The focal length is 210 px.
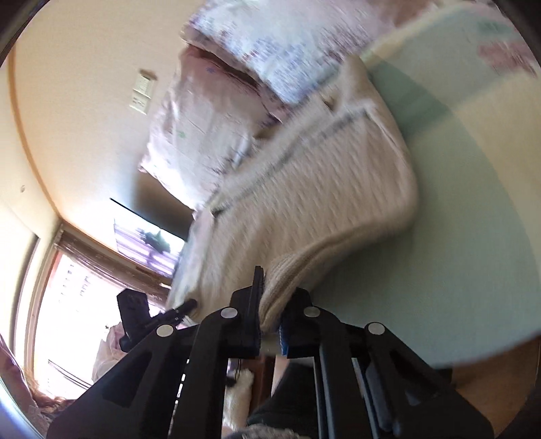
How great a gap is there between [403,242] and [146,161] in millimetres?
807

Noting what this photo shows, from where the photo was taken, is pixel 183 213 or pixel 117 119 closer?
pixel 117 119

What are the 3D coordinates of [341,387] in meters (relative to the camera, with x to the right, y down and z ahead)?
(0.019, 0.045, 0.044)

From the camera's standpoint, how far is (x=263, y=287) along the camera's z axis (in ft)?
0.31

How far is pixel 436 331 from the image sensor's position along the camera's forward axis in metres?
0.08

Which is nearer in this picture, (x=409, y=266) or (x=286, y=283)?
(x=286, y=283)

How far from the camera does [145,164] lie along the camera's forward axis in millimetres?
666

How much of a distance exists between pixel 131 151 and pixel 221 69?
610 millimetres

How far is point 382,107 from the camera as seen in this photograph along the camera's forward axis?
0.16 m

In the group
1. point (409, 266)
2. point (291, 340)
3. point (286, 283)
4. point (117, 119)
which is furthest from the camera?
point (117, 119)

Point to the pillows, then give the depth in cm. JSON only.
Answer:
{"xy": [210, 128], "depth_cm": 47.2}

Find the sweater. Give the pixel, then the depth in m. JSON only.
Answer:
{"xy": [321, 203], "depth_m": 0.203}

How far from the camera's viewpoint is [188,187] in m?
0.66

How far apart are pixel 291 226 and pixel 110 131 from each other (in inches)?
35.97

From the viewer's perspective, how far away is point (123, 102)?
0.53 meters

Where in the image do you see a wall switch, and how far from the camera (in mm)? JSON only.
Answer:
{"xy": [144, 93], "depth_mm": 511}

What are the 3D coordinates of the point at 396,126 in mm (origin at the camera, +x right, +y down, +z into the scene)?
(111, -90, 151)

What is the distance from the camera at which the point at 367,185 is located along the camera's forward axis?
0.516 feet

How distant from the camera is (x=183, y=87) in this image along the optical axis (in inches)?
15.61

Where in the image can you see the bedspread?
[456,220]

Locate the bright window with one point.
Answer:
(68, 304)
